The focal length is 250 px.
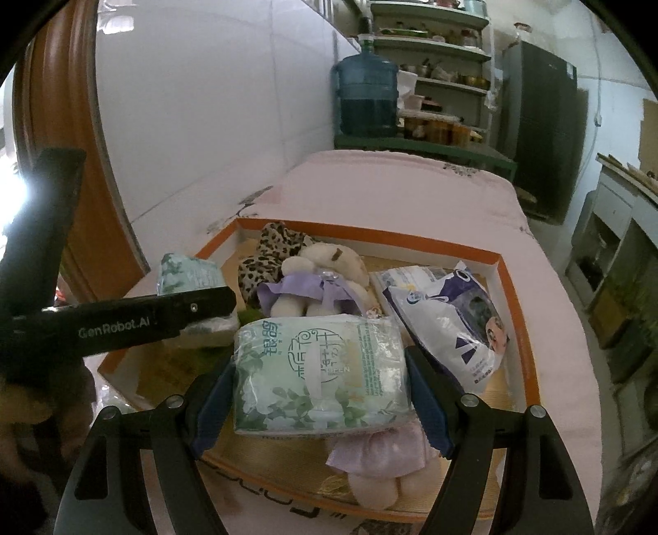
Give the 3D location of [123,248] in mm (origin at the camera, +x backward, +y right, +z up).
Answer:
(-233, -241, 40)

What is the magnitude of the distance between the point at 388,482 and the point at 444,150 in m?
1.079

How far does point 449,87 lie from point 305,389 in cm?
231.3

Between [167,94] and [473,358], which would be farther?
[167,94]

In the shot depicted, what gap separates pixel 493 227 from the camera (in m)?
0.319

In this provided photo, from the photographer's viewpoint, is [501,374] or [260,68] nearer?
[501,374]

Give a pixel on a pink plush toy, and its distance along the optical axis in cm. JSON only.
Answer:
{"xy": [378, 465], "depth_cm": 9.2}

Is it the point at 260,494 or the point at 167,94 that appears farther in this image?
the point at 167,94

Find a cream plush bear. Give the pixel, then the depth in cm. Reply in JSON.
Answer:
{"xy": [325, 272], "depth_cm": 16.8}

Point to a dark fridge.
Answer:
[539, 107]

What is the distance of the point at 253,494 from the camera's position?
0.337 feet

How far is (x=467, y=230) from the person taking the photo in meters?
0.311

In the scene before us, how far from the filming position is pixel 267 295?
0.528 ft

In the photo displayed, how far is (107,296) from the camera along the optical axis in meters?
0.220

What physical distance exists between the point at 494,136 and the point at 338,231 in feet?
7.288

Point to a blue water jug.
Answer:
(366, 99)

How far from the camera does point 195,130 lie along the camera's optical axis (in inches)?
11.71

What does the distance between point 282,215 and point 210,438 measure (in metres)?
0.324

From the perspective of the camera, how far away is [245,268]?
0.676ft

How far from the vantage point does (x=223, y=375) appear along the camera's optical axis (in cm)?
8.9

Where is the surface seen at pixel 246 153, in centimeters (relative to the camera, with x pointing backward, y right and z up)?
(-43.6, -15.4, 25.1)
